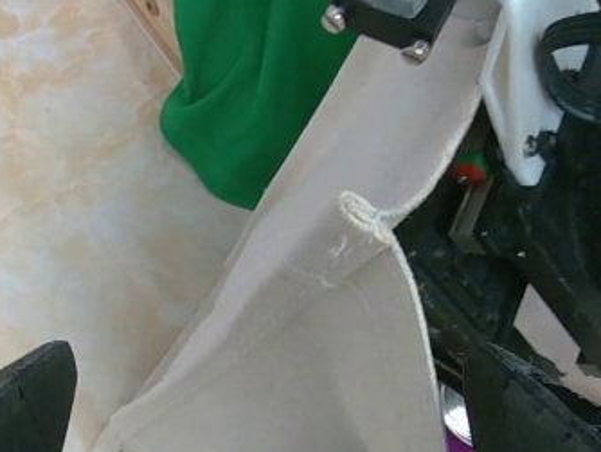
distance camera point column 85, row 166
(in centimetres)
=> About 38.9 centimetres
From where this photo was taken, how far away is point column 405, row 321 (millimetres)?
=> About 144 millimetres
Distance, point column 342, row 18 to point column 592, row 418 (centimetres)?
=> About 9.4 centimetres
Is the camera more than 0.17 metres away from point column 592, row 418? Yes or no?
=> No
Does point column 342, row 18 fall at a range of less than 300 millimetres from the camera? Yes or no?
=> Yes
